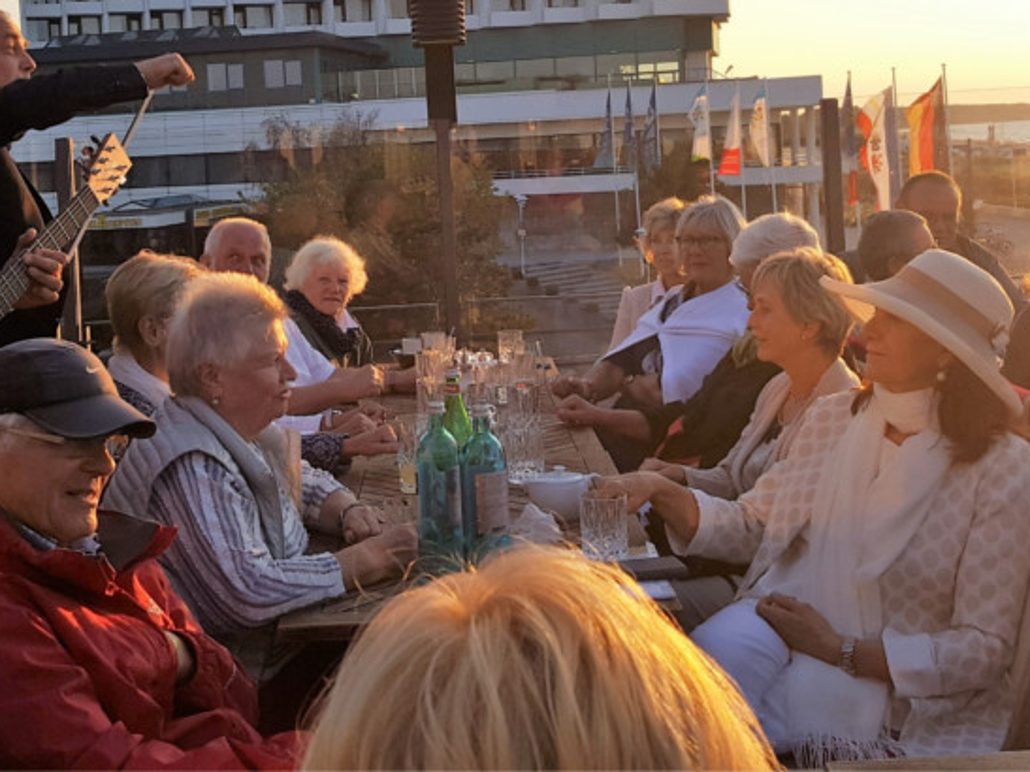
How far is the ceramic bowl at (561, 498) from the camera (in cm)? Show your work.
Edge pixels: (521, 482), (592, 482)
Real span ≈ 17.6 cm
Span in the image = 592 − 521 = 71 px
Focal length ≈ 1360 px
Depth = focal length × real span ÷ span in the image = 1360 × 17.6 ÷ 71 = 337.1 cm
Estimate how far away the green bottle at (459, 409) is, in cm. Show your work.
Edge pixels: (447, 373), (464, 447)
Real span ≈ 18.1 cm
Span in the image = √((464 − 447)² + (447 − 373)²) = 76 px
Depth = focal length × real span ÷ span in the image = 1360 × 18.1 ÷ 76 = 323.9 cm
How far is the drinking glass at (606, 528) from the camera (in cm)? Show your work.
Edge pixels: (603, 496), (603, 561)
Real span ≈ 14.2 cm
Span in the image = 561 − 496 = 65 px
Depth = focal length × real span ÷ span in the image = 1360 × 14.2 ÷ 65 = 297.1 cm
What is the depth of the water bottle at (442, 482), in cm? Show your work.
Edge pixels: (436, 411), (441, 573)
Real span ≈ 34.7 cm
Span in the image = √((441 − 436)² + (573 − 411)²) = 162 px
Depth = focal length × real span ÷ span in the image = 1360 × 34.7 ÷ 162 = 291.3 cm
